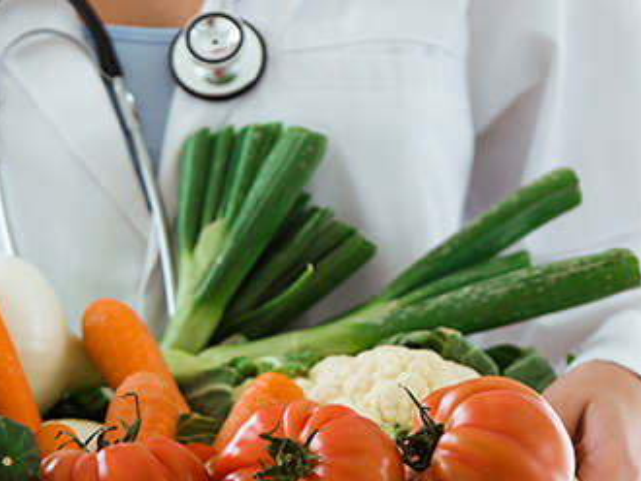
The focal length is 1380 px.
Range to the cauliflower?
69.2 cm
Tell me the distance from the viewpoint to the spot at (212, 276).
82.1 cm
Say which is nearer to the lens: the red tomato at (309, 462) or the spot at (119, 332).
The red tomato at (309, 462)
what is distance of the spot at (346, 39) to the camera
90.5 cm
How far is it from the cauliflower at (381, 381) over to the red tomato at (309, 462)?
17.3 cm
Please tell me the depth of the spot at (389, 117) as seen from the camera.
89.9 cm
